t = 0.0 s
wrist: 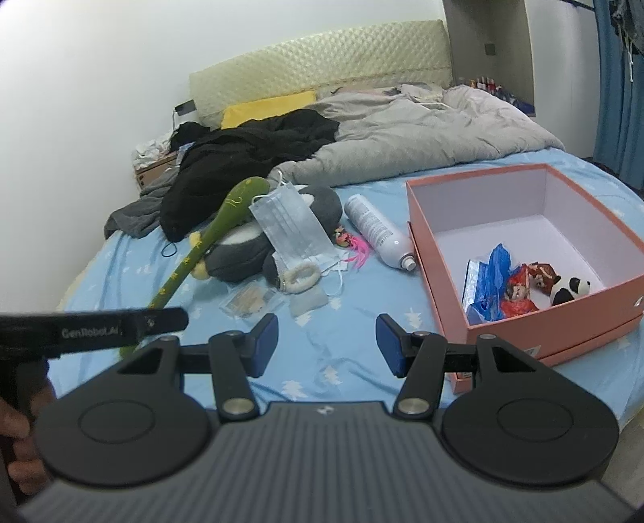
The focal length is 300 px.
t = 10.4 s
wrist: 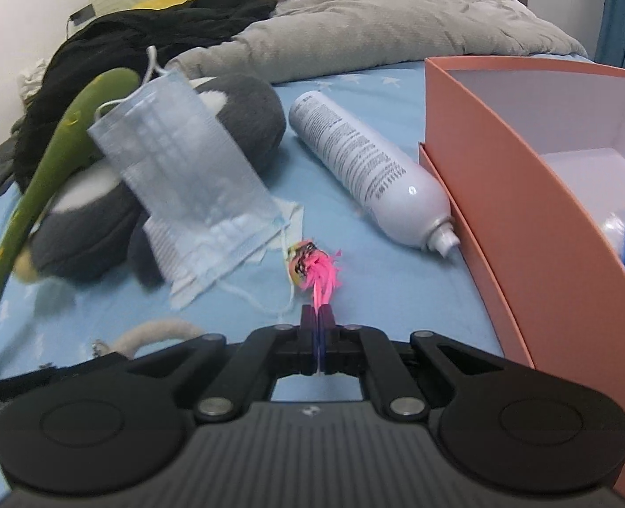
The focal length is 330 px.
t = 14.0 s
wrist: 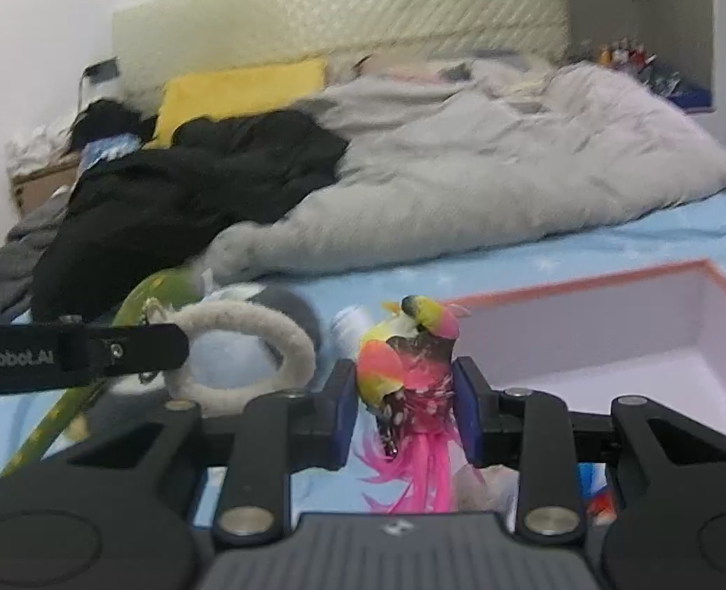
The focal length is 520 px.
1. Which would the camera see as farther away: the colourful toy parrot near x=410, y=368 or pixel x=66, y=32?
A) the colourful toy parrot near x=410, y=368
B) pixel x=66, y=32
B)
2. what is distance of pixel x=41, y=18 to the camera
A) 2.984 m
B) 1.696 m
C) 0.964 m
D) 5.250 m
B)
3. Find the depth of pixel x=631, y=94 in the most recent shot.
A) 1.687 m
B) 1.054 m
B)
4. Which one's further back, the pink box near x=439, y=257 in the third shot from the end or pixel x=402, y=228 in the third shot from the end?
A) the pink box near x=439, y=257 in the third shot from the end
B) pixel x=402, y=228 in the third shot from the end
B)
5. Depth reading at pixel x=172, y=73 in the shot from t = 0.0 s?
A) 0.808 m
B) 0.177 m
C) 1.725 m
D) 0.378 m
C)
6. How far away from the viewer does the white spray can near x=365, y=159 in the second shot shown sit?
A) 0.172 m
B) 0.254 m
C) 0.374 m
B)
